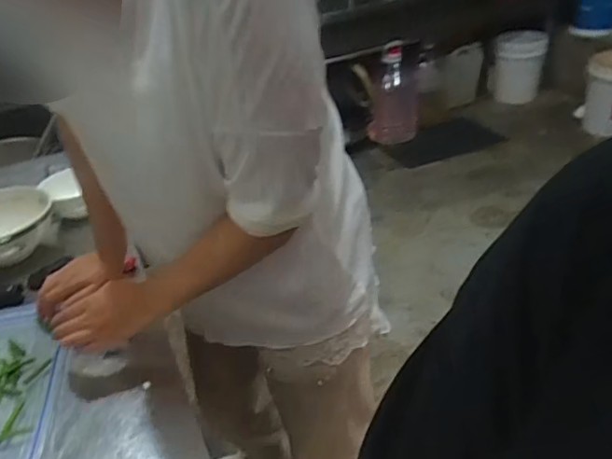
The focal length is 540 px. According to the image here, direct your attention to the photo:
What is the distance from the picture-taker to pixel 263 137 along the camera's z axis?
47.4cm

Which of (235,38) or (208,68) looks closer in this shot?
(235,38)

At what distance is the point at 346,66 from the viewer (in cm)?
284.2

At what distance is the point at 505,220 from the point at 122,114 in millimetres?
2216

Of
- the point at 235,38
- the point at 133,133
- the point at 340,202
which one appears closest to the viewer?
the point at 235,38

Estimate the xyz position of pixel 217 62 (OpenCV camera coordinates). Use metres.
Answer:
(-0.070, -0.133, 0.425)

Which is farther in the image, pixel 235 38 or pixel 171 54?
pixel 171 54

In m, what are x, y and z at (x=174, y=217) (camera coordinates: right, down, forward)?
(-0.170, -0.015, 0.692)

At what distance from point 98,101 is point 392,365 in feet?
4.579

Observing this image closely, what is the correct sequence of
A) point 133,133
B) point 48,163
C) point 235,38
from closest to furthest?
point 235,38, point 133,133, point 48,163

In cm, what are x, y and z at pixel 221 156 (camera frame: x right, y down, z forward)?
(-8.2, -7.2, 52.3)

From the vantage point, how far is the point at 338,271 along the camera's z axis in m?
0.707

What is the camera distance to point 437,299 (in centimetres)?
201.8

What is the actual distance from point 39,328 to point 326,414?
48.8 cm

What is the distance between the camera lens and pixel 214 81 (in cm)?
44.6

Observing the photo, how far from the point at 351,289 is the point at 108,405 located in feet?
1.141

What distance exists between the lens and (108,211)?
767 mm

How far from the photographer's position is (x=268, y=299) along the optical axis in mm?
709

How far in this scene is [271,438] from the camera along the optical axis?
1241 mm

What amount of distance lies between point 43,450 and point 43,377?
12.2 centimetres

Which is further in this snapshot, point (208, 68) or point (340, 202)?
point (340, 202)

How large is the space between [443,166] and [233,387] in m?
2.003

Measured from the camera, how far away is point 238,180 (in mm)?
518
